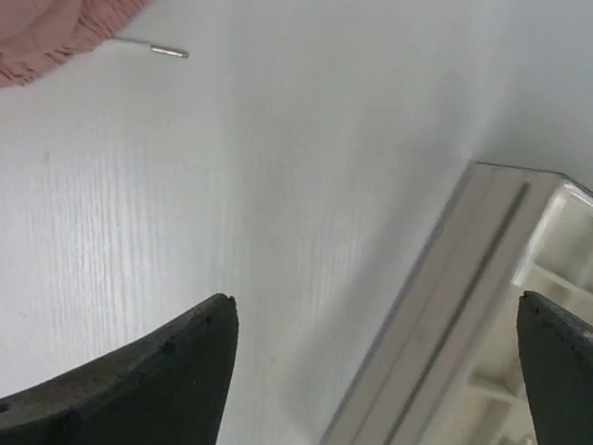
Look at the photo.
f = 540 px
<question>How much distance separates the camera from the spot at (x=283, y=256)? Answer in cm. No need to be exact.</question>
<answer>about 35 centimeters</answer>
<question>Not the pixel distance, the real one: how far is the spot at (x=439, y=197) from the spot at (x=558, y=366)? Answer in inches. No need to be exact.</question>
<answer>about 10 inches</answer>
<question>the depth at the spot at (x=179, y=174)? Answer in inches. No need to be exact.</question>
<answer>about 13 inches</answer>
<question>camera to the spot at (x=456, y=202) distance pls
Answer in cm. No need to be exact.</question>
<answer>about 35 centimeters</answer>
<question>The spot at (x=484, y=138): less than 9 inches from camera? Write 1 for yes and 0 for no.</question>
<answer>0</answer>
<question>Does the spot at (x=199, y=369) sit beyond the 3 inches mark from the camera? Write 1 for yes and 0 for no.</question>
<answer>1</answer>
